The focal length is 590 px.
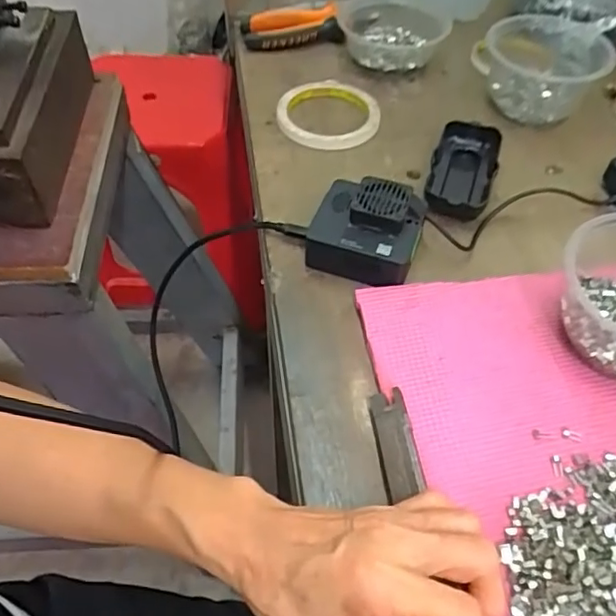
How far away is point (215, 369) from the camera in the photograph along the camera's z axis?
118.7 centimetres

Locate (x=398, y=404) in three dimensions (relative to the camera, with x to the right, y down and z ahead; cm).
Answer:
(5.6, 5.9, 36.3)

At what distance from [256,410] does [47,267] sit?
675 millimetres

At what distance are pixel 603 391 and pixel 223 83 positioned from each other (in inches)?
33.10

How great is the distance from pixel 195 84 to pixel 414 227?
733mm

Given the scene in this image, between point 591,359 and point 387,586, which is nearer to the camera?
point 387,586

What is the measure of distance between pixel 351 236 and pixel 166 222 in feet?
1.507

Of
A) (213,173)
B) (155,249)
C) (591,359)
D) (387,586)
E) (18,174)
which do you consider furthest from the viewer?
(213,173)

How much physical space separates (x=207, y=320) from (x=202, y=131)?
0.377m

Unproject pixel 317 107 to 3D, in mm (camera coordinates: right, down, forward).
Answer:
(9, -194, 571)

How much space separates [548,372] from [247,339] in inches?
32.06

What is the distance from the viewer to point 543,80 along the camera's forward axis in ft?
1.874

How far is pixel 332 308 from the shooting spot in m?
0.430

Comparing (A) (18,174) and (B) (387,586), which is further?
(A) (18,174)

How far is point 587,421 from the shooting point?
14.34 inches

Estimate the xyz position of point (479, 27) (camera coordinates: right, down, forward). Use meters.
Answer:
(0.192, -0.313, 0.660)

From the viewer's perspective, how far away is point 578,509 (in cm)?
32.7

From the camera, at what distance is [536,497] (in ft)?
1.091

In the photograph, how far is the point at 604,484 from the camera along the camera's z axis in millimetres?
337

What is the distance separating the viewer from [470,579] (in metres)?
0.269

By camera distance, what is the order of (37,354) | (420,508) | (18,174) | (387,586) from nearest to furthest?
(387,586) → (420,508) → (18,174) → (37,354)

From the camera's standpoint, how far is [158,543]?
30.8 centimetres

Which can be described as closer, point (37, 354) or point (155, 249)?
point (37, 354)
